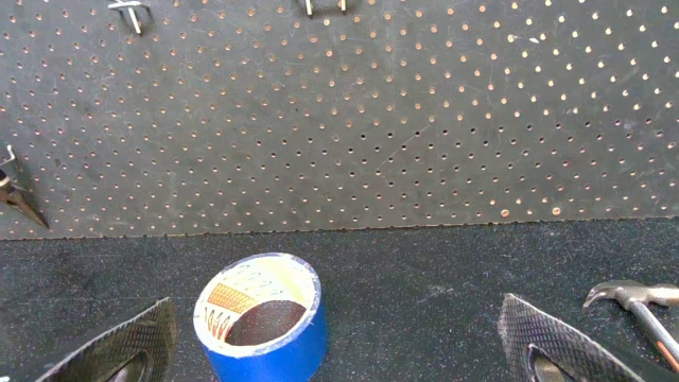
The hammer at 626,291 lies, in relation to the pegboard at 397,113, on the right side of it in the image.
Since the pegboard at 397,113 won't move, the tape roll at 260,327 must go to the right in the image to meet it.
Vertical direction in the photo, the hammer at 626,291 to the pegboard at 397,113: up.
The vertical direction in the image that takes the gripper away from the tape roll at 260,327 is up.
